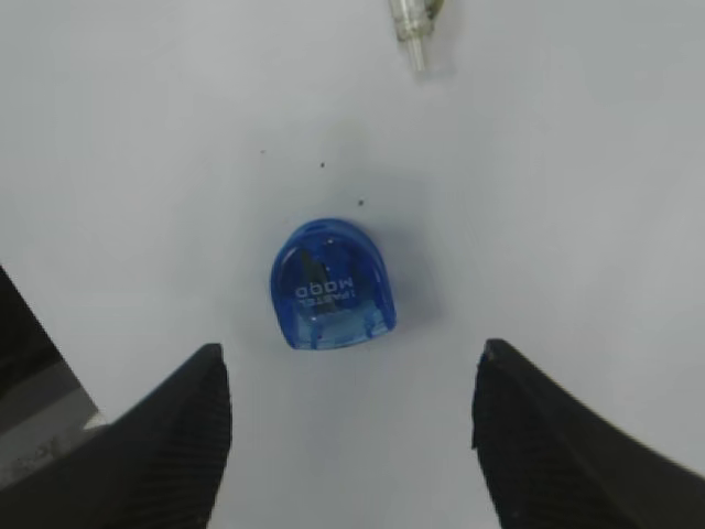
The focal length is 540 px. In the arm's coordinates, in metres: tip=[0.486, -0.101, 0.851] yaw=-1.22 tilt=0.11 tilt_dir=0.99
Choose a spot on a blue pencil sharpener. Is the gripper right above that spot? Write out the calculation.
Blue pencil sharpener: at (332, 284)
Spot straight below the gripper: (357, 277)
Error right in the picture ≈ -0.008 m
Error up in the picture ≈ -0.002 m
Picture right, in the arm's axes = (cos(yaw), sin(yaw)) = (cos(-1.22), sin(-1.22)) = (0.344, -0.939)
Picture up, in the arm's axes = (-sin(yaw), cos(yaw)) = (0.939, 0.344)
Move = error right * picture right + error up * picture up = -0.008 * (0.344, -0.939) + (-0.002) * (0.939, 0.344) = (-0.005, 0.007) m
Target = tip + move = (0.486, -0.101) + (-0.005, 0.007) = (0.481, -0.094) m
Distance to move = sqrt((-0.005)^2 + 0.007^2) = 0.009 m
Lined up (within 0.02 m)? 0.009 < 0.02, so yes
